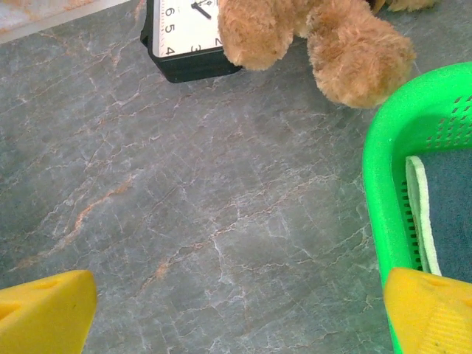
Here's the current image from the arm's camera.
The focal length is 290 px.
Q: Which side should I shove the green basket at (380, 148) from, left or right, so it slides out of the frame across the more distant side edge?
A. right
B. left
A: A
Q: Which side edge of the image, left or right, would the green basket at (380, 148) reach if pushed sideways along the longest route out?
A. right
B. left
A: B
